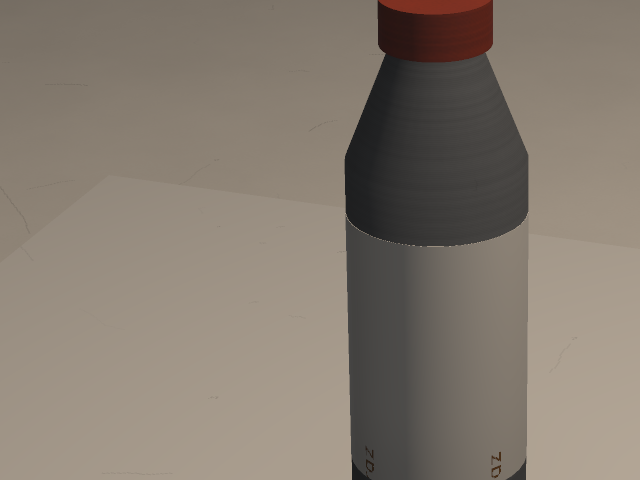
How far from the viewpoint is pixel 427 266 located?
25.89 inches

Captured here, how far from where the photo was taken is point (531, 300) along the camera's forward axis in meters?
0.830

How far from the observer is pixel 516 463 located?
2.279ft

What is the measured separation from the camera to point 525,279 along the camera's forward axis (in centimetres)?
67.8

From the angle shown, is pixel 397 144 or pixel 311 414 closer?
pixel 397 144

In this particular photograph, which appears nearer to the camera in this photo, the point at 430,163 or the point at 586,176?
the point at 430,163

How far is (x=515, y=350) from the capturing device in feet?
2.230

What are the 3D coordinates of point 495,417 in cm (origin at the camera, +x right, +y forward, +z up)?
(4.7, 68.1, -4.8)

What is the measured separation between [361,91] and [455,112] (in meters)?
0.371

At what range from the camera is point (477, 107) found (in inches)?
25.64

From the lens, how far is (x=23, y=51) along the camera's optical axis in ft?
3.519

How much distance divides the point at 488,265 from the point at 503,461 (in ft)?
0.200

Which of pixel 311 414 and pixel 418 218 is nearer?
pixel 418 218

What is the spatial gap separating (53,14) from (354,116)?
0.188 m

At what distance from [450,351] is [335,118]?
13.15 inches

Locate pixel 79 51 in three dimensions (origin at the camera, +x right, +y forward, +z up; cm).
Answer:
(-10.2, 107.1, 8.0)

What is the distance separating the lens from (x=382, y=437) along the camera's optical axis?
2.247ft
